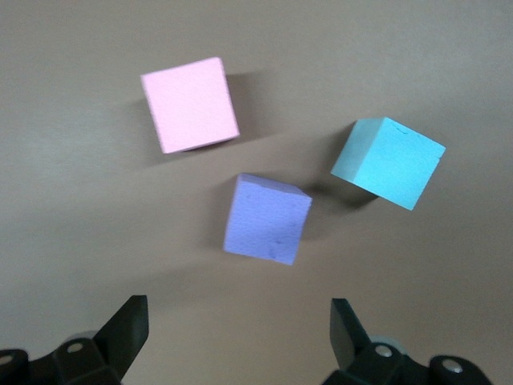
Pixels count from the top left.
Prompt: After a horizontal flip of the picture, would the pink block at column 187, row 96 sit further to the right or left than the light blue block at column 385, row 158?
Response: Right.

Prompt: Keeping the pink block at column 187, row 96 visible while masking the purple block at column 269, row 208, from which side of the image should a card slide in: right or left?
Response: Right.

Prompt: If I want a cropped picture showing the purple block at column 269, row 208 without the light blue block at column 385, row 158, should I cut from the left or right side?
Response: Right.

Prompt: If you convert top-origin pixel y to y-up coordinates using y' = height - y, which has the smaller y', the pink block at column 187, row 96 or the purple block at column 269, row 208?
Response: The purple block.

